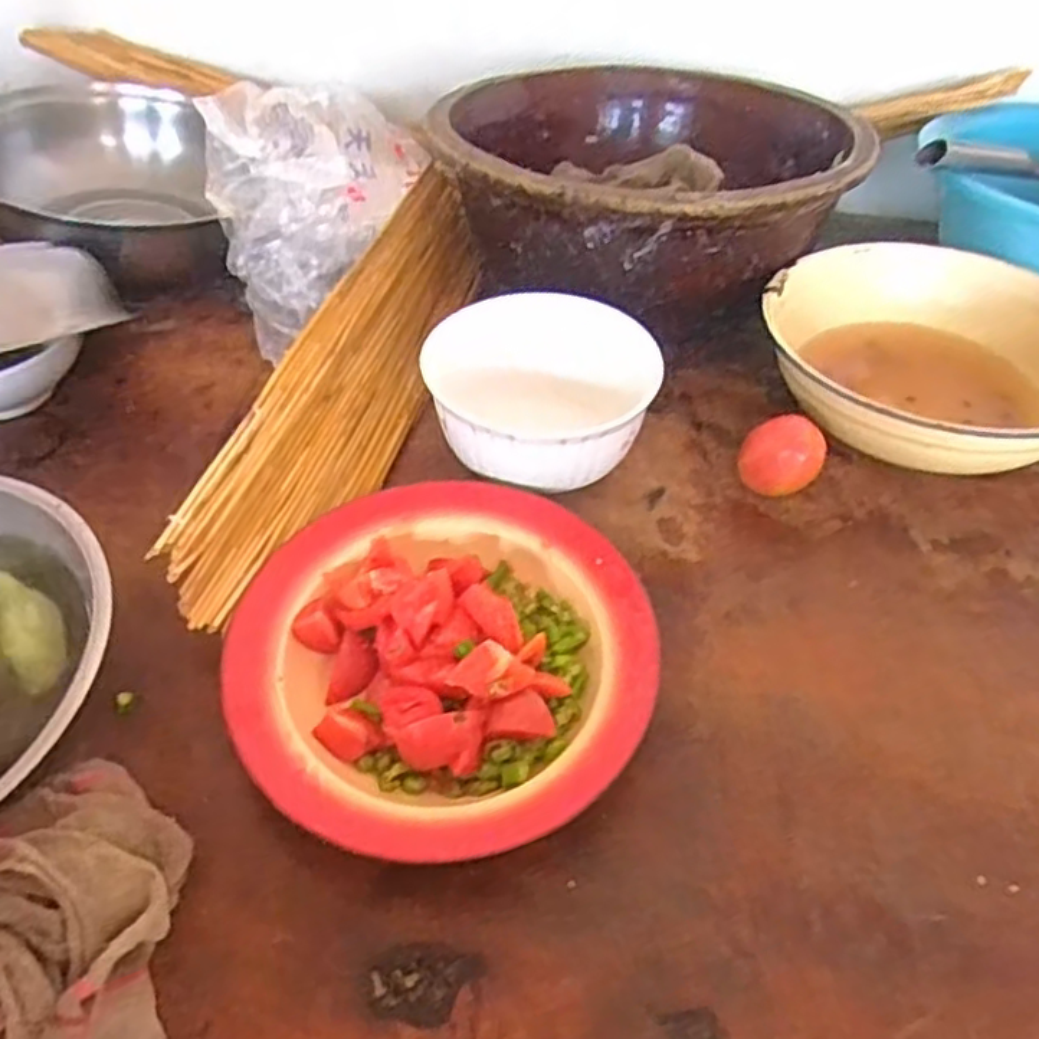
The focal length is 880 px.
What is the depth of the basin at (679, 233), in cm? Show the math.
Opposite edges: (434, 106), (854, 188)
Real size ≈ 37.0 cm
Size in pixels = √((854 - 434)² + (188 - 106)²) = 428 px
Depth = focal length · real size / size in pixels = 880 · 37.0 / 428 = 76.1 cm
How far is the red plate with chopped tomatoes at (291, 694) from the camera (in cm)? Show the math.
Opposite edges: (220, 670), (659, 670)
Real size ≈ 24.6 cm
Size in pixels = 659 - 220 = 439 px
Depth = focal length · real size / size in pixels = 880 · 24.6 / 439 = 49.3 cm
